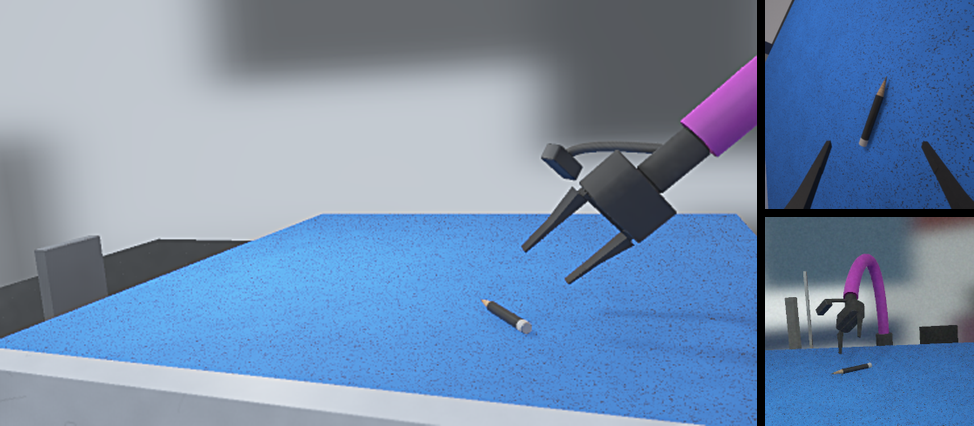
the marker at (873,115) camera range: 193 mm
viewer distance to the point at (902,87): 184 mm
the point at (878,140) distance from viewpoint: 198 mm
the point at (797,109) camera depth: 376 mm
